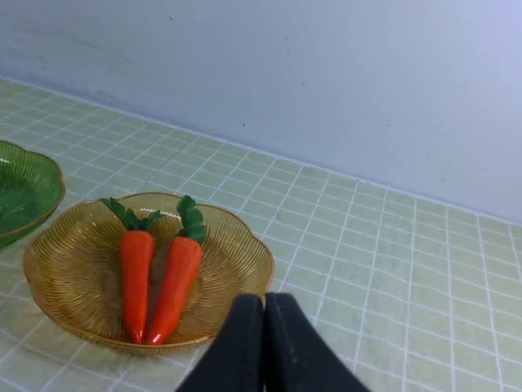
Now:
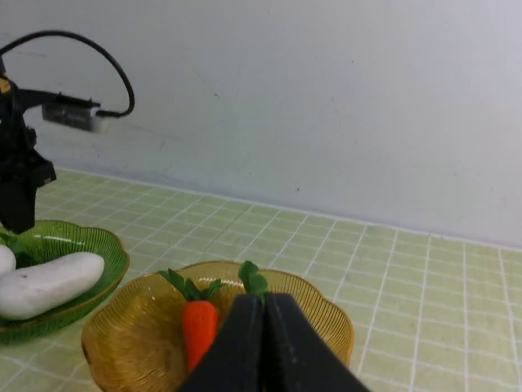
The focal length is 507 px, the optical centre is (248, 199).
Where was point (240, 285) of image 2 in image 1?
[178, 217]
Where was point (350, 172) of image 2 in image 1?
[292, 114]
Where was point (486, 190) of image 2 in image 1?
[413, 144]
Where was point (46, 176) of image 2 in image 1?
moved
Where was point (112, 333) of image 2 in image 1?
[53, 255]
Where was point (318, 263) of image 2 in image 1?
[253, 200]
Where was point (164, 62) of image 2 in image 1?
out of view
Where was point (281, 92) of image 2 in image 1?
[234, 27]
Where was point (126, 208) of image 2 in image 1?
[70, 127]
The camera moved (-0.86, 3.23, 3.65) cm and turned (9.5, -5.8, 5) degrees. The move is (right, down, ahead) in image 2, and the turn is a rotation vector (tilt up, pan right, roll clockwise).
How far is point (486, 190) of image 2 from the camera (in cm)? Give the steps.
In image 1: (413, 144)
Lens distortion: small
Corrected for the turn = (413, 144) rotated by (-9.5, 5.8, -5) degrees = (469, 211)
Shift in y = 211 - 190 = 21 px
Pixels from centre = 211 - 199 = 12 px
Depth = (focal length * move down - pixels from centre * move ahead) / shift = (507 * 3.23 - 12 * 3.65) / 21 = (1637.61 - 43.8) / 21 = 1593.81 / 21 = 75.9 cm
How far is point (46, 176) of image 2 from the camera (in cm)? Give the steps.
In image 1: it moved, so can't triangulate
Estimated depth ≈ 47.1 cm
